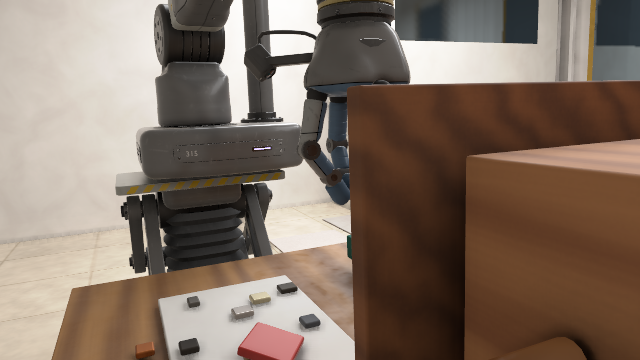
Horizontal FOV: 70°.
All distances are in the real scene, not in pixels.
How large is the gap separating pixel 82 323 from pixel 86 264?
9.909 feet

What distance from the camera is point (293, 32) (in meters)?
0.37

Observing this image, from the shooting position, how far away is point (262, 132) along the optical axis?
761 mm

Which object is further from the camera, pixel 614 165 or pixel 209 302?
pixel 209 302

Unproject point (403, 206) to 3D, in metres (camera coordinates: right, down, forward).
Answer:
(0.050, 0.016, 0.271)

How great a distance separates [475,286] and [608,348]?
0.07 m

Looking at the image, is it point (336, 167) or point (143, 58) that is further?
point (143, 58)

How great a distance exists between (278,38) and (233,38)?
44.6 cm

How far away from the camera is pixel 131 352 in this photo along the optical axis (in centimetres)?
40.5

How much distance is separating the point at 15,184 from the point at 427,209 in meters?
4.29

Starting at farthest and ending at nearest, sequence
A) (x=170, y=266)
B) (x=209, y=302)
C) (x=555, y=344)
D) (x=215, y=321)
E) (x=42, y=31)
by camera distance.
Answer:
(x=42, y=31) → (x=170, y=266) → (x=209, y=302) → (x=215, y=321) → (x=555, y=344)

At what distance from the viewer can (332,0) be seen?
0.33 metres

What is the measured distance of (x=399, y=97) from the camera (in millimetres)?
260

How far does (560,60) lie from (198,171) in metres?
5.23

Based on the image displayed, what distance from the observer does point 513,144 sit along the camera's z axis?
0.30 metres

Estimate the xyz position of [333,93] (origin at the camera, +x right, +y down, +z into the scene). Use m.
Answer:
(0.010, -0.064, 0.337)

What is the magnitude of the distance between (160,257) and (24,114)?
3.69 metres

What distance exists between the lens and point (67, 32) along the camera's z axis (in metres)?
3.73

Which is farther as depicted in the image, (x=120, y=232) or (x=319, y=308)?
(x=120, y=232)

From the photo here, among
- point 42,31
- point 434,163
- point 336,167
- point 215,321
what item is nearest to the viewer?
point 434,163

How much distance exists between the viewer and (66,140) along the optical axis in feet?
12.56

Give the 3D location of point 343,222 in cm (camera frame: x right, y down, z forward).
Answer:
(20.4, 36.8, 393.1)

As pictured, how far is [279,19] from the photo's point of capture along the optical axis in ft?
14.51
